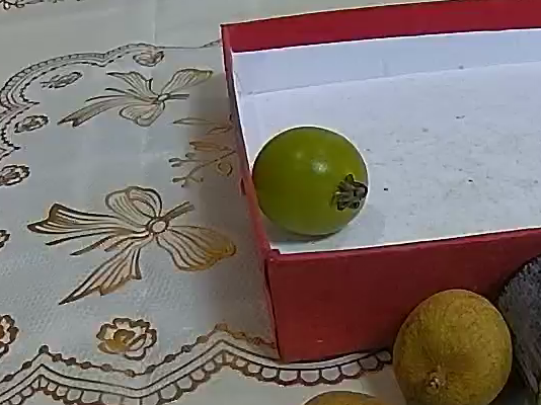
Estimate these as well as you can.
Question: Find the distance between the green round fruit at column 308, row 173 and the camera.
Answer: 9 inches.

